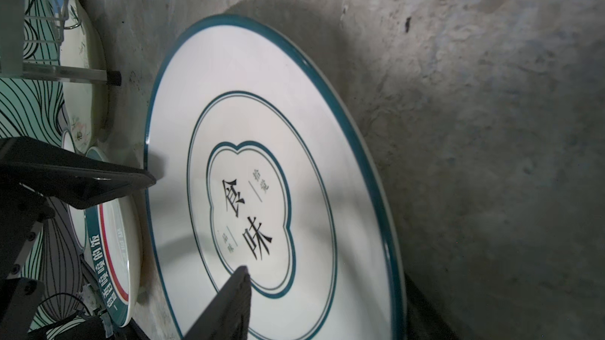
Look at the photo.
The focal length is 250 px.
[INFO] the plate at column 265, row 197 offset from the jaw tips along pointing direction: 4 cm
